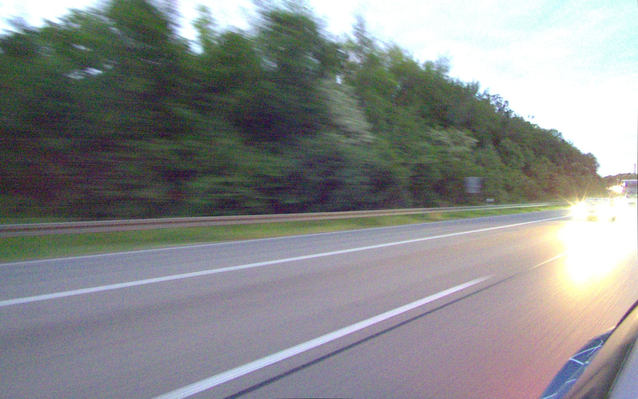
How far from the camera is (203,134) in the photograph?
967 inches

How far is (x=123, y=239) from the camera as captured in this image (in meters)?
9.66

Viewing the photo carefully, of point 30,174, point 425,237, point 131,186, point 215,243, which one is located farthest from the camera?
point 30,174

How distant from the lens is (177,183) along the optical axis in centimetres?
2746

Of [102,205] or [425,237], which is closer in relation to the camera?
[425,237]

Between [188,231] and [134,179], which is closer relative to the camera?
[188,231]

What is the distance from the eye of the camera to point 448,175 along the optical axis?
4099 cm

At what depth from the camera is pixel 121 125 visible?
22.7m

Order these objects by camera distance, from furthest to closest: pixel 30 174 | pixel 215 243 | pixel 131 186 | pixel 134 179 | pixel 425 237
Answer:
1. pixel 30 174
2. pixel 131 186
3. pixel 134 179
4. pixel 425 237
5. pixel 215 243

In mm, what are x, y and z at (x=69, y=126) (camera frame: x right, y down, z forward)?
(-19441, -5242, 26173)

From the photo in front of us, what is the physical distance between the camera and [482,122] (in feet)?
178

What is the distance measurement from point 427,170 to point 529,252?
1148 inches

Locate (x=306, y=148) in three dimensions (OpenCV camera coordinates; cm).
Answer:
(-68, -371, 2672)

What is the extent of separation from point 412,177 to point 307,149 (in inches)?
579

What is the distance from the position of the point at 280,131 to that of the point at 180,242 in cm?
2210

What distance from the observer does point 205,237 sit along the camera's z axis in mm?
10938

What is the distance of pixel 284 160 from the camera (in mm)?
25950

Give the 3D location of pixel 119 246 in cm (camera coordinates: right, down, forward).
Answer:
(-559, 139, 945)

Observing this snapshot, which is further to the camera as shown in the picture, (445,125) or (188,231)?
(445,125)

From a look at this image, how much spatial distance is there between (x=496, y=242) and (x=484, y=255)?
9.15 ft

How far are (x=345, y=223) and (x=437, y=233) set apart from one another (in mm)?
4608

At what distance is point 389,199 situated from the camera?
35.0 meters

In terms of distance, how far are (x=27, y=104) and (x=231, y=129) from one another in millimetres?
16947
